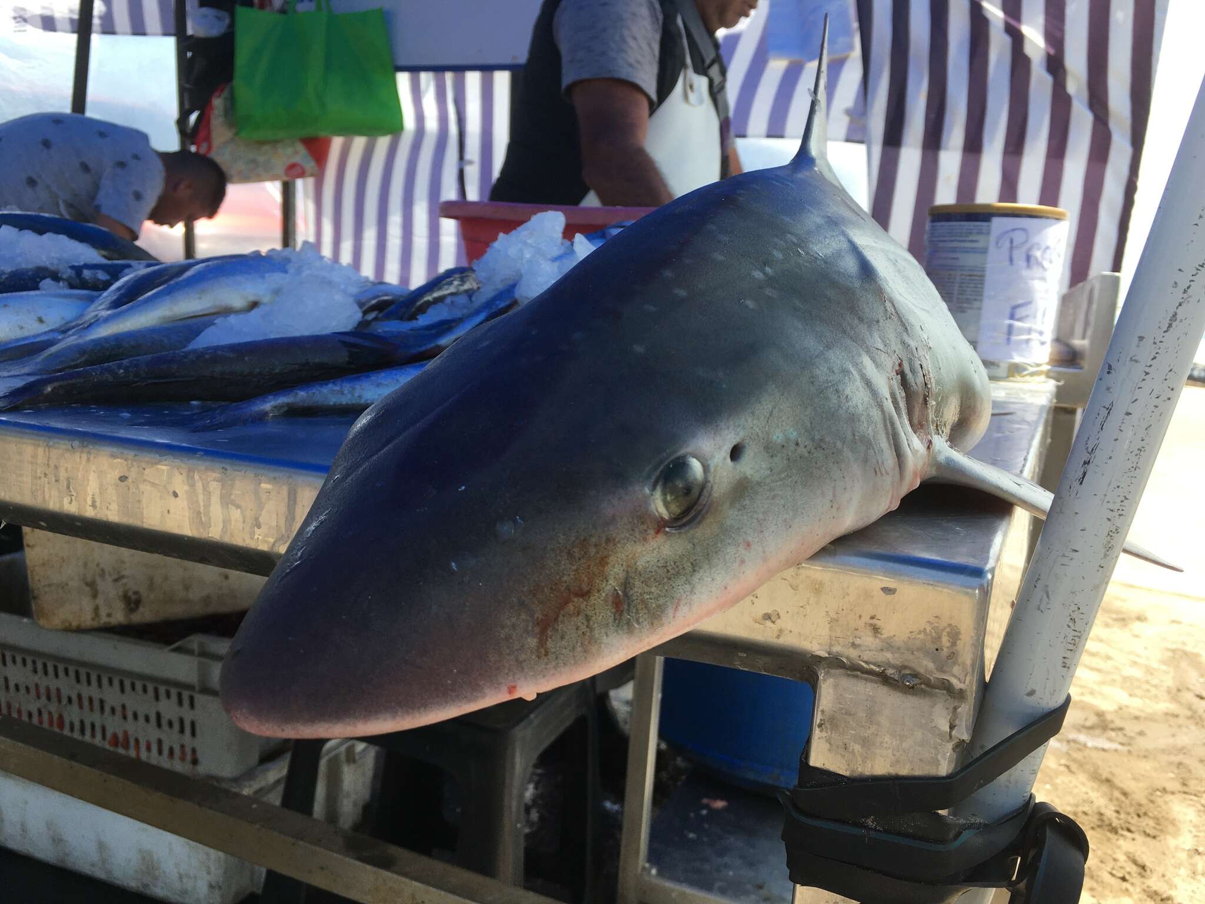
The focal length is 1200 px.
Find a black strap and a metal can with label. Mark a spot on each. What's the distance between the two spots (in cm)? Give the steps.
Black strap: at (925, 786), depth ≈ 59.7 cm
Metal can with label: at (999, 278), depth ≈ 130.3 cm
Difference in the image plane ≈ 44.7 cm
Depth difference = 130.3 - 59.7 = 70.6 cm
Distance = √(difference in the image plane² + depth difference²) = √(44.7² + 70.6²) = 83.6 cm
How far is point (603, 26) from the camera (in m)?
1.50
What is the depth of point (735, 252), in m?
0.70
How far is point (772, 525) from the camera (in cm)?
60.5
